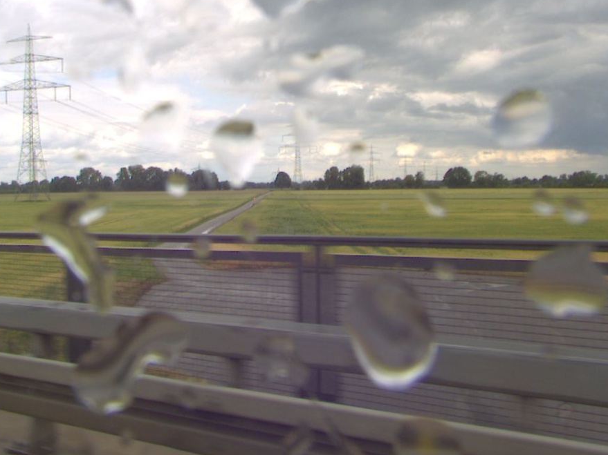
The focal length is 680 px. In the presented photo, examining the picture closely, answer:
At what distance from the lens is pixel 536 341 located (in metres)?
26.7

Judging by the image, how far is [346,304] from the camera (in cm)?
401

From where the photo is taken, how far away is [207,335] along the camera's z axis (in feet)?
86.1

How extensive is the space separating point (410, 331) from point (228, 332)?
24.7 ft

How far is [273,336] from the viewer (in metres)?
26.6

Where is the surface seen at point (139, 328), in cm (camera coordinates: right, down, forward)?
(-664, 393, 2692)

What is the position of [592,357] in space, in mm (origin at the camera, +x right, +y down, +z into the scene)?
(9839, 4284, 24442)

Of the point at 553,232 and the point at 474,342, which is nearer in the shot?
the point at 474,342

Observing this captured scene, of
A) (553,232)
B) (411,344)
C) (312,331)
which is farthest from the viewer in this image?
(553,232)

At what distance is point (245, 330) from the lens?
1082 inches

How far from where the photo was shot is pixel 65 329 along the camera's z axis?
25.2m

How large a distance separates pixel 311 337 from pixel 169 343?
5702 mm

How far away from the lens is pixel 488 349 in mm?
25907

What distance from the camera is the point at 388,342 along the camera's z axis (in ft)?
87.8

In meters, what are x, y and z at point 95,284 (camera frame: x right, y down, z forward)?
(-1.56, 0.41, 4.96)

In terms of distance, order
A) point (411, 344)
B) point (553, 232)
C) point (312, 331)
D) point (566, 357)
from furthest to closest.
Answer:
1. point (553, 232)
2. point (312, 331)
3. point (411, 344)
4. point (566, 357)

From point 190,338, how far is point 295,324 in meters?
5.42

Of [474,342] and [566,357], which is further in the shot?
[474,342]

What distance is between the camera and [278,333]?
27.5 meters

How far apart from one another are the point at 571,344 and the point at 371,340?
287 inches

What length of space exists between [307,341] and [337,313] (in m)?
22.5

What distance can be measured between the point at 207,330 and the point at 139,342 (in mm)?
3250

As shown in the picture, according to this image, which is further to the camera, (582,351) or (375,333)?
(375,333)
